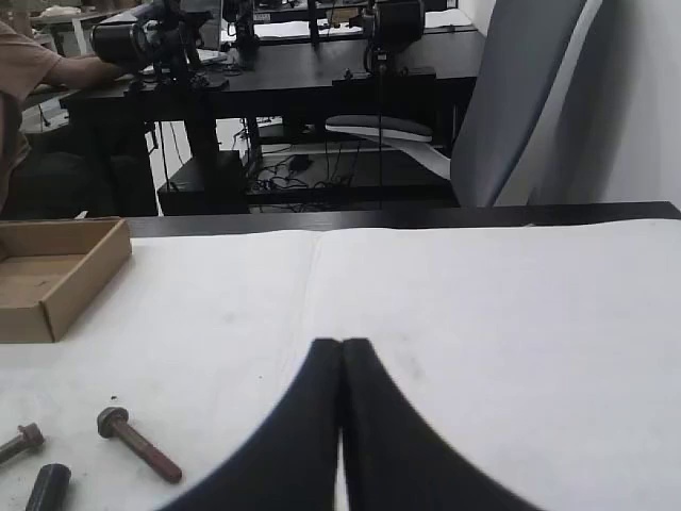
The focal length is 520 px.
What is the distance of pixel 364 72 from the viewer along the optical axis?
1.34 metres

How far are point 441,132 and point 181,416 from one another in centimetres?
108.9

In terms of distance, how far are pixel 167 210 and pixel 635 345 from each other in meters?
1.53

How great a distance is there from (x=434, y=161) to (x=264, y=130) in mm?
2014

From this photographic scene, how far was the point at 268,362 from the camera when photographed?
392 mm

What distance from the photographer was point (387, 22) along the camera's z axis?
3.238 ft

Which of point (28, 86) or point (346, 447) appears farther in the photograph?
point (28, 86)

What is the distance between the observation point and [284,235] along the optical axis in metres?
0.57

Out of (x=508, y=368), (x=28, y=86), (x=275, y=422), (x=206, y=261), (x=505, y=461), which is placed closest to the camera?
(x=275, y=422)

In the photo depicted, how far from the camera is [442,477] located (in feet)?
0.22

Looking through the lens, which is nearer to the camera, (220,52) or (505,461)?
(505,461)

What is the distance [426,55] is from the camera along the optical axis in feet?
4.83

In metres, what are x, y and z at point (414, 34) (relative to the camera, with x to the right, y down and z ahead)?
(0.143, -0.378, 1.003)

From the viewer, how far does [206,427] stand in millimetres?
340

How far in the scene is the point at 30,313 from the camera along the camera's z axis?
0.41 meters

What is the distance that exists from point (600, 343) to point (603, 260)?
0.413 feet

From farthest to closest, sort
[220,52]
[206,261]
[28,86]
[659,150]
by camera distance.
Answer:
[220,52] > [28,86] > [659,150] > [206,261]

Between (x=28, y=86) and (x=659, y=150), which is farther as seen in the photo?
(x=28, y=86)

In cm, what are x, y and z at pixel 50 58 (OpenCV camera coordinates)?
(-73.2, -44.2, 133.3)

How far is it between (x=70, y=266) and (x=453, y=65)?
1.08m

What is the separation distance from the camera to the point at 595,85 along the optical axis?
790 mm

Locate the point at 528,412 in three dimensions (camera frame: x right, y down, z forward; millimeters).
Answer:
(119, 114, 332)

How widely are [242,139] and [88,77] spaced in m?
1.44
